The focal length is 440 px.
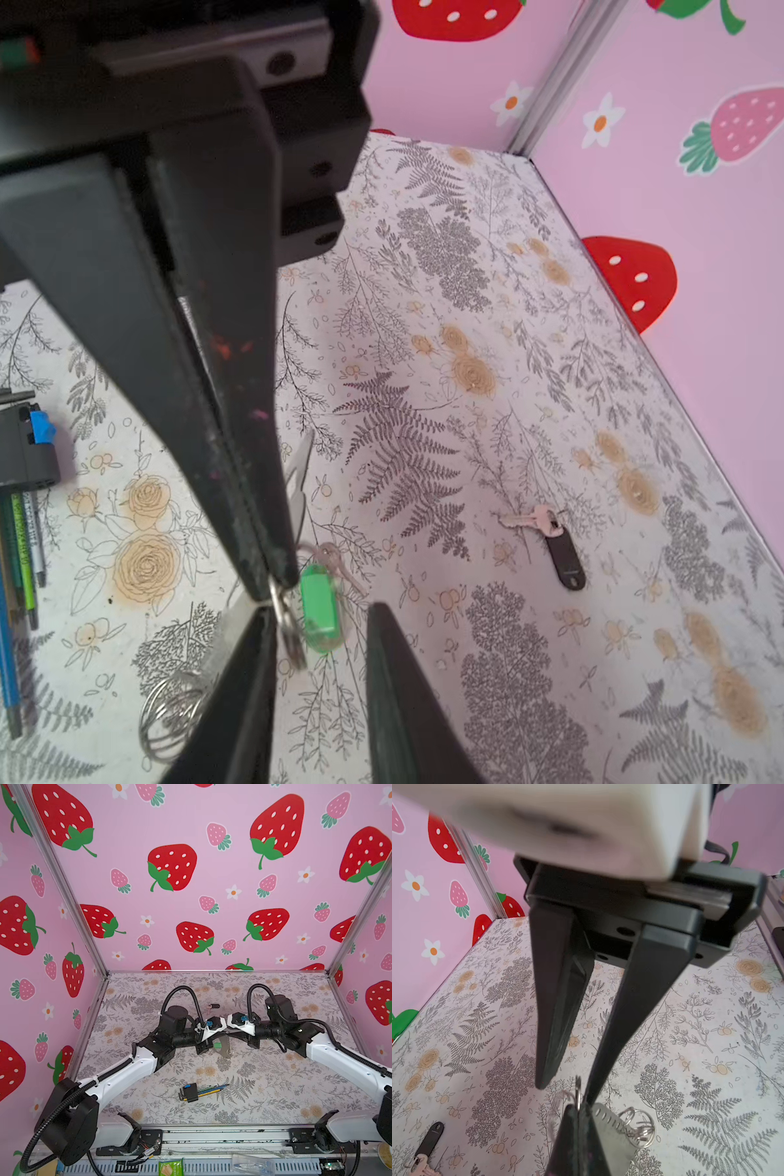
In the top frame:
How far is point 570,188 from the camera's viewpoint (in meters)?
0.69

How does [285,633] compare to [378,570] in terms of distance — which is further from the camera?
[378,570]

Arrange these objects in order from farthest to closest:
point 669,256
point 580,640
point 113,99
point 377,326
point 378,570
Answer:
point 669,256
point 377,326
point 580,640
point 378,570
point 113,99

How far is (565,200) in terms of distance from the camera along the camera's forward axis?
0.69 m

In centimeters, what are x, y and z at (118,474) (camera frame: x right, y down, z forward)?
(-18.4, 5.2, 27.1)

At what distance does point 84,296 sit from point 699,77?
2.247 feet

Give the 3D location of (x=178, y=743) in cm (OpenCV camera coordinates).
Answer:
(-11.4, 17.5, 22.1)

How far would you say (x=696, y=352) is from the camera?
0.55m

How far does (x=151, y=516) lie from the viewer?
26.7 centimetres

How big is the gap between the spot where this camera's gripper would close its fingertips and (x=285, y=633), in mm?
14

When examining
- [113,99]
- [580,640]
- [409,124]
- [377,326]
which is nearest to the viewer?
[113,99]

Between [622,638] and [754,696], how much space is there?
0.11 m

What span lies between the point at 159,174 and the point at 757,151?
2.019ft

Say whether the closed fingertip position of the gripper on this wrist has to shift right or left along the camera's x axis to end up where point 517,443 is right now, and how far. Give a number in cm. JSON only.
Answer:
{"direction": "right", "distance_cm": 12.4}

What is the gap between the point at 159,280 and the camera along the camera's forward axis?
66mm

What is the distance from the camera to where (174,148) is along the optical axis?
0.210 feet

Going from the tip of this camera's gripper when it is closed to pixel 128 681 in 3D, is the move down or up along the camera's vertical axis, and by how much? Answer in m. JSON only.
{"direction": "down", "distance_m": 0.101}

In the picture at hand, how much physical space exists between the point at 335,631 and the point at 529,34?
0.73m

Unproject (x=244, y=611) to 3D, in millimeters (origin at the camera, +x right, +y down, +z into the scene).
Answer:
(-93, 127, 264)

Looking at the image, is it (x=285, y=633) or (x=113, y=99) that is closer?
(x=113, y=99)

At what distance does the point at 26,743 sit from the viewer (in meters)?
0.20

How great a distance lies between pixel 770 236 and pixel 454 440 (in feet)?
1.22

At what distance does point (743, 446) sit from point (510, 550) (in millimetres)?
309

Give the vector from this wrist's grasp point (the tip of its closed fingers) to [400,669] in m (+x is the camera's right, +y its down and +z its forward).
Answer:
(0.018, -0.005, -0.018)

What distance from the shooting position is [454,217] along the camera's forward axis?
565 millimetres

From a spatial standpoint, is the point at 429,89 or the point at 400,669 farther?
the point at 429,89

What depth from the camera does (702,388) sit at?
0.54m
